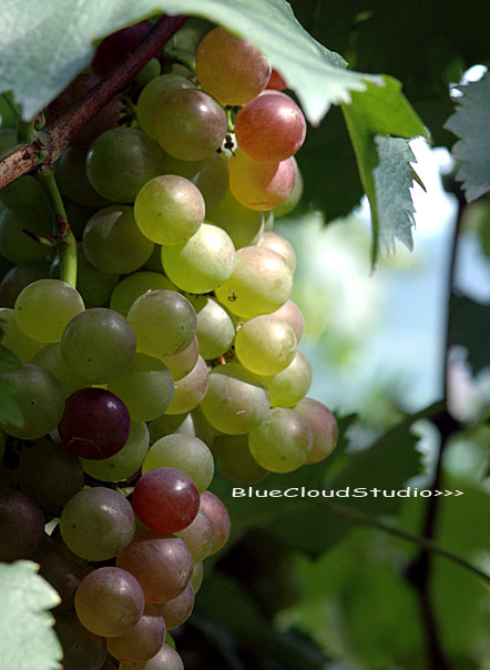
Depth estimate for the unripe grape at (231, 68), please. about 30.3 cm
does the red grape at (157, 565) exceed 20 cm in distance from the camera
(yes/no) yes
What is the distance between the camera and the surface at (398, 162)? about 28.9 cm
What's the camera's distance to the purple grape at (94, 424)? about 27.5 cm
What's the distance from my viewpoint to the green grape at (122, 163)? about 30.2 cm
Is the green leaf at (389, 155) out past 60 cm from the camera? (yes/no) no
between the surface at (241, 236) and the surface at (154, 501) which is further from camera the surface at (241, 236)
